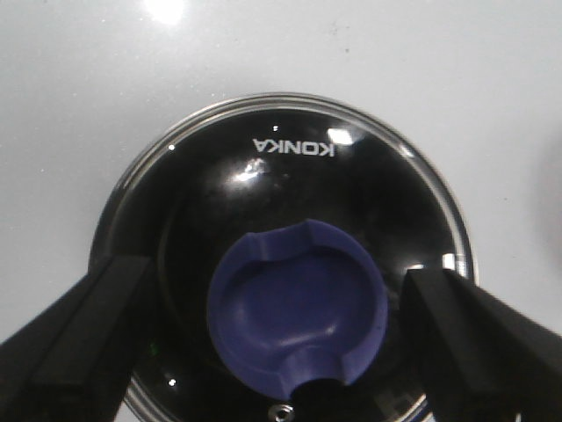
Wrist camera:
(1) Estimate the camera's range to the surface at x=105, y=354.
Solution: about 8 centimeters
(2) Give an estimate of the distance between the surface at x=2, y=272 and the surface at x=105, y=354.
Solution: about 25 centimeters
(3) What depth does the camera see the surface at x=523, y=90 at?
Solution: about 30 centimeters
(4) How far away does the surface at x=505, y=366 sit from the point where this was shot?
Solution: about 8 centimeters
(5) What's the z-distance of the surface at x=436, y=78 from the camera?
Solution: about 30 centimeters
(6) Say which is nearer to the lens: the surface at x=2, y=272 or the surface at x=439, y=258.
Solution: the surface at x=439, y=258
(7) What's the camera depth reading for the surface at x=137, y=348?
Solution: about 9 centimeters
